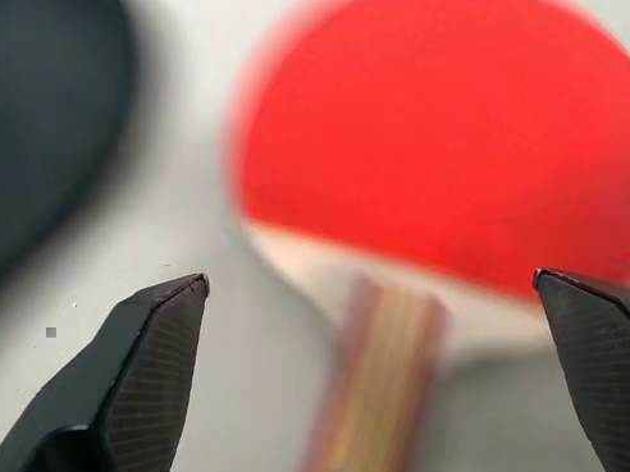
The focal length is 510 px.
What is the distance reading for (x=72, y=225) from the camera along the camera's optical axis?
0.567 ft

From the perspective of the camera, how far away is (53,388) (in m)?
0.064

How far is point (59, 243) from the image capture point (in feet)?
0.558

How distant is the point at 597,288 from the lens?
0.083 m

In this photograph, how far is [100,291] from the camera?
0.533 ft

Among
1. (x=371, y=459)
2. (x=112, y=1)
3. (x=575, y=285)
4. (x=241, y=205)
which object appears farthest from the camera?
(x=112, y=1)

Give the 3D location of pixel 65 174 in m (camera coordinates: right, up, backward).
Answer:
(-0.090, 0.022, -0.181)

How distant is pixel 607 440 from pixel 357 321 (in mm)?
75

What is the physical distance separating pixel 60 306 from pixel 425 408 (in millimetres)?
117

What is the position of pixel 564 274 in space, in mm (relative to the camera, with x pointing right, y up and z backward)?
(48, -7, -96)

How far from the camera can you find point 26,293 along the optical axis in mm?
163

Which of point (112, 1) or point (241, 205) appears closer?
point (241, 205)

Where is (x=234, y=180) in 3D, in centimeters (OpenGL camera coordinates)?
(-2.7, 1.8, -16.8)

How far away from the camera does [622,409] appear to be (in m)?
0.073

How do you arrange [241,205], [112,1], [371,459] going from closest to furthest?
[371,459] < [241,205] < [112,1]

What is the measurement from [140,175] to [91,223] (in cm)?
2.4

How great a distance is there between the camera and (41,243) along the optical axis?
170 mm

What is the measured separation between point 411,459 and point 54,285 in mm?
123

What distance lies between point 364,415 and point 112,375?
3.14 inches

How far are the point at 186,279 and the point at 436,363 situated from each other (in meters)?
0.076

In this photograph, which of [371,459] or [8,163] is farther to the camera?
[8,163]

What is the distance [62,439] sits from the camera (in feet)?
0.189

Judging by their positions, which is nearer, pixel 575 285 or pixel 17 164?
pixel 575 285
